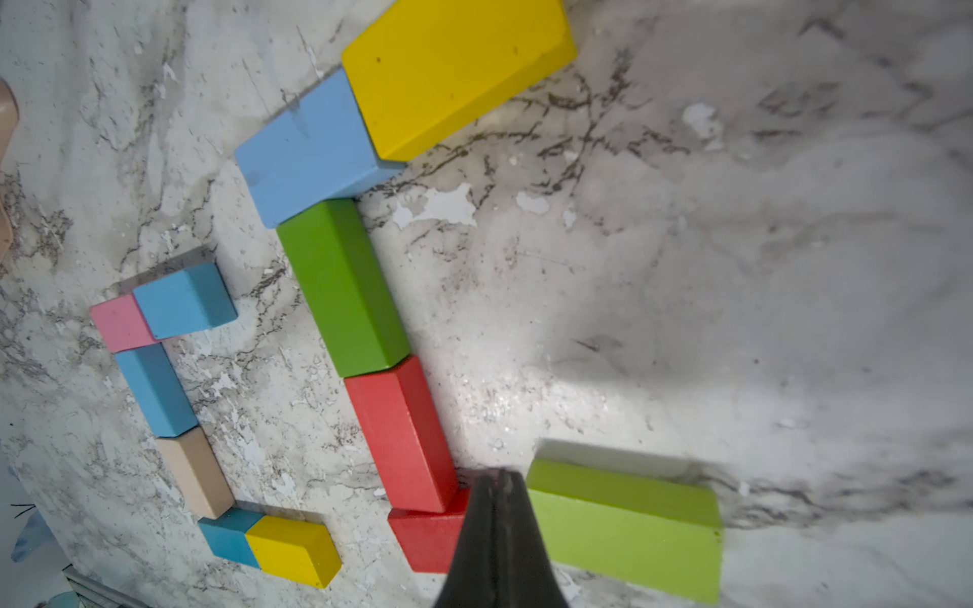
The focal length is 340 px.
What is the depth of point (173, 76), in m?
0.147
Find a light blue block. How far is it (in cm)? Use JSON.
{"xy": [309, 159], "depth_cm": 11.4}
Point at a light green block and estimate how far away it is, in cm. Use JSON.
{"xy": [633, 528], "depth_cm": 10.8}
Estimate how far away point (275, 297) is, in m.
0.163
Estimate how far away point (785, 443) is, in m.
0.097
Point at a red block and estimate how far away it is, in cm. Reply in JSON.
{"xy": [390, 395], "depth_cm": 13.1}
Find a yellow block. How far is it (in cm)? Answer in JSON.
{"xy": [444, 58], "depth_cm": 8.8}
